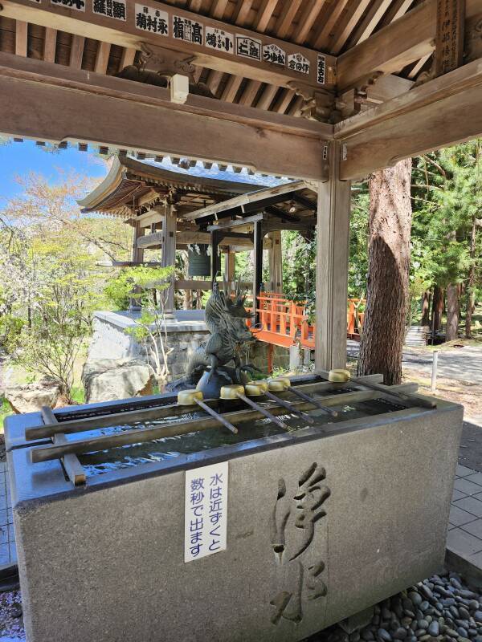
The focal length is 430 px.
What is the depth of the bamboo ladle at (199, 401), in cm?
268.0
